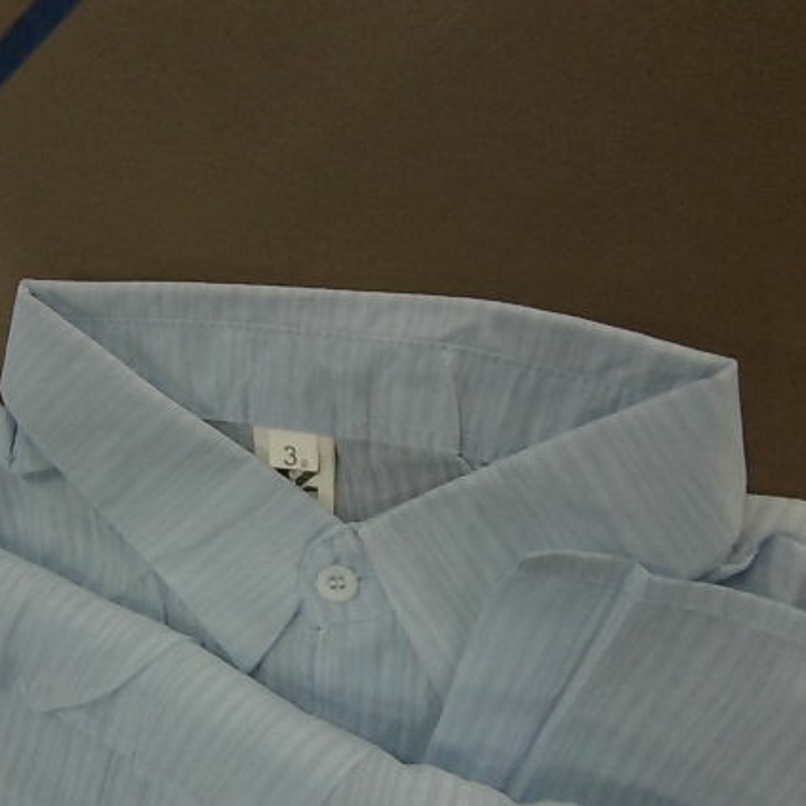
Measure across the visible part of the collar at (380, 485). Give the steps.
Real span ~ 20.0 cm
Edges: (49, 459), (739, 514)
Span in pixels = sqrt((739 - 49)**2 + (514 - 459)**2) = 692 px
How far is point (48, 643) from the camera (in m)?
0.29
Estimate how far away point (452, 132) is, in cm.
22.7
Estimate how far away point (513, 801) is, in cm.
24.9
